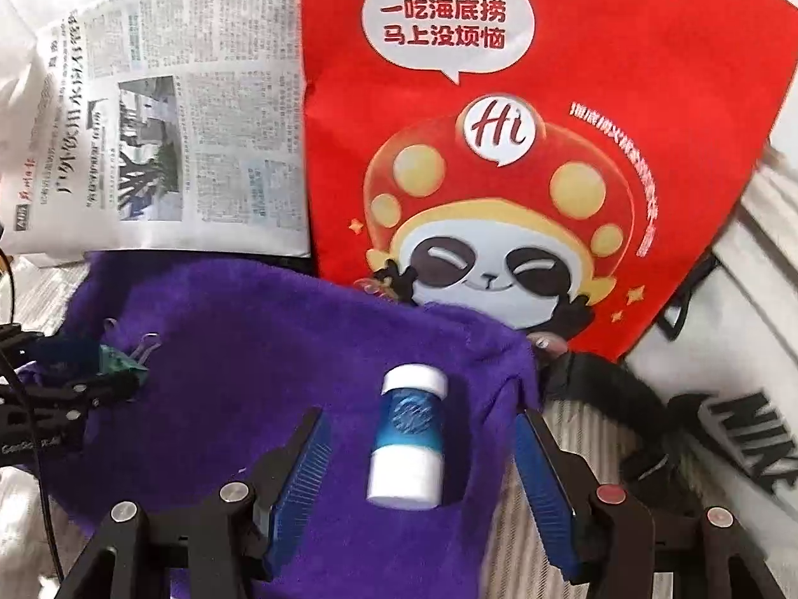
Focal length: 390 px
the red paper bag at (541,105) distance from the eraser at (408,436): 16.9 cm
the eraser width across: 3.6 cm
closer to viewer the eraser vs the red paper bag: the red paper bag
